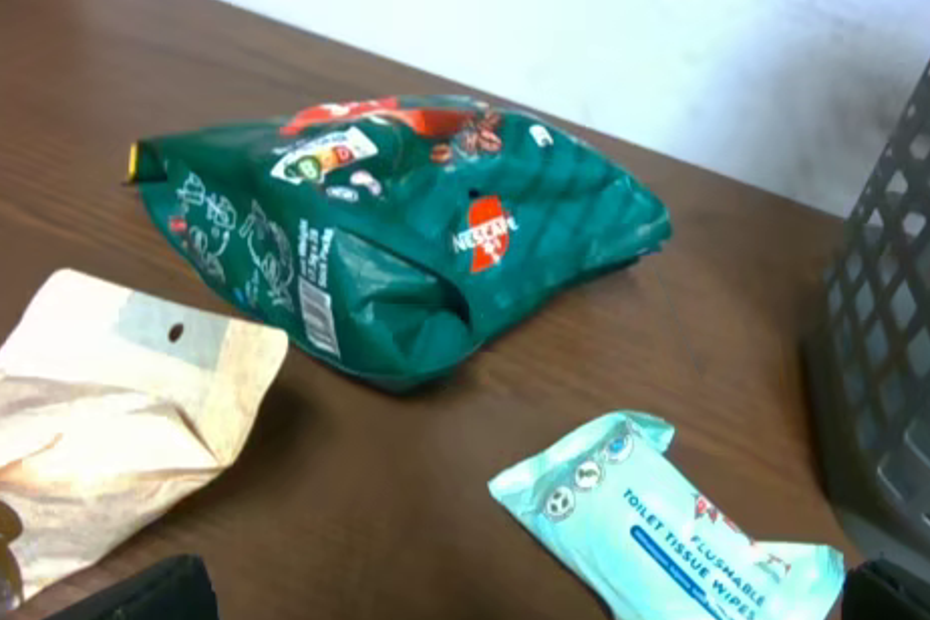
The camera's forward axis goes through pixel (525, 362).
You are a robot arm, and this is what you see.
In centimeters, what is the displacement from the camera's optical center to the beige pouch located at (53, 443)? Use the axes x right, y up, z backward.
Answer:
[-14.0, -2.4, -19.2]
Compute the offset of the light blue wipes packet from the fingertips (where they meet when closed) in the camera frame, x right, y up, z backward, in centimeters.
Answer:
[6.6, -4.6, -12.5]
